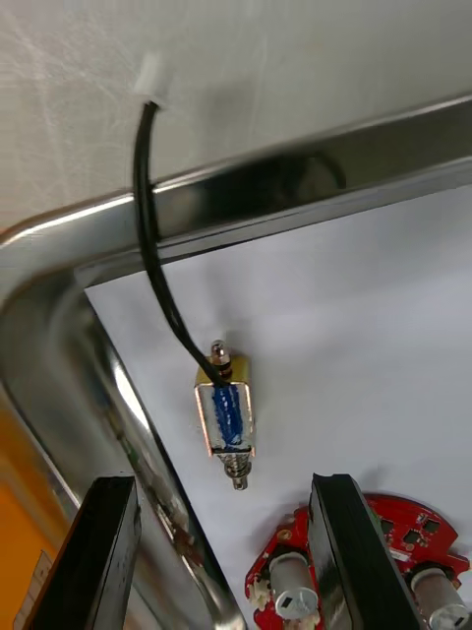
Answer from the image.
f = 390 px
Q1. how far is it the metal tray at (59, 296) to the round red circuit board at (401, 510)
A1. 0.148 m

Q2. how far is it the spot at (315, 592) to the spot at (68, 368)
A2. 0.118 m

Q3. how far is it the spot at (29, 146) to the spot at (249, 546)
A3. 0.168 m

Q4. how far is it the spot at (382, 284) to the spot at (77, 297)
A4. 0.087 m

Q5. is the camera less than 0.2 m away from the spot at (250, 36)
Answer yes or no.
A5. yes

